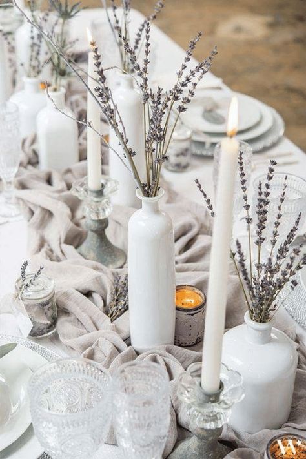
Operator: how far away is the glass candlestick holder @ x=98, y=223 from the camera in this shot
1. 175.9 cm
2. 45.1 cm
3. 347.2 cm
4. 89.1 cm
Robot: 1
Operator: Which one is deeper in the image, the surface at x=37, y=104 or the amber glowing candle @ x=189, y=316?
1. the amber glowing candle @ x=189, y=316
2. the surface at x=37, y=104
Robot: 2
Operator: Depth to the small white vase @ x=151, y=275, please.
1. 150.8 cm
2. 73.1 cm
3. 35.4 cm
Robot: 1
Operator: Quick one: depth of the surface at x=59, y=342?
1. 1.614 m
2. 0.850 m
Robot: 1
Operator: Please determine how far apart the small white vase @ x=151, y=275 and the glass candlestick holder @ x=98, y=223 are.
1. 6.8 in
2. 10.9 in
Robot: 2
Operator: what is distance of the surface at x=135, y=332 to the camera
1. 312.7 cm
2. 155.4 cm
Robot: 2
